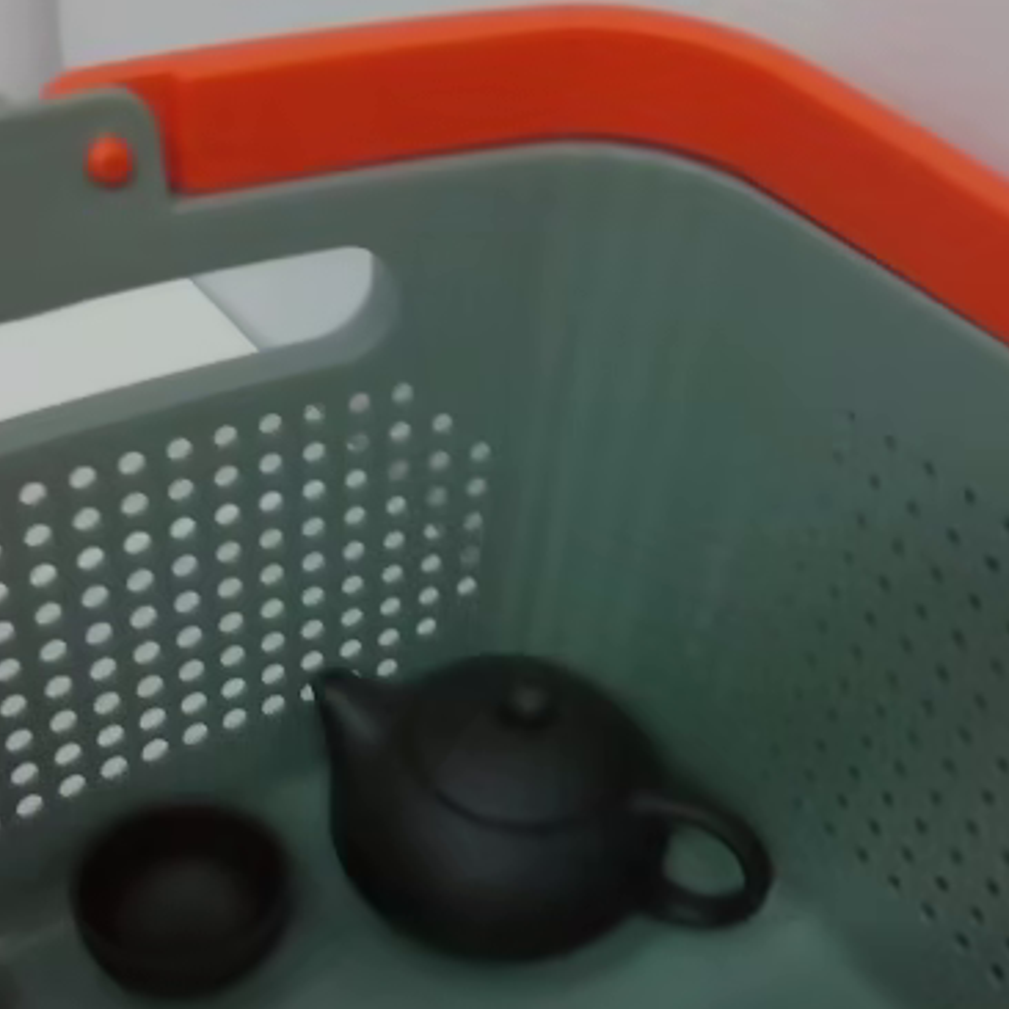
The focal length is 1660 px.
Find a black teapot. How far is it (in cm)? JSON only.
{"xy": [503, 809], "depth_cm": 38.2}
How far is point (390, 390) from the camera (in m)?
0.357
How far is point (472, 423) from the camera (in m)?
0.375
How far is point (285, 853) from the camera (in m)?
0.395
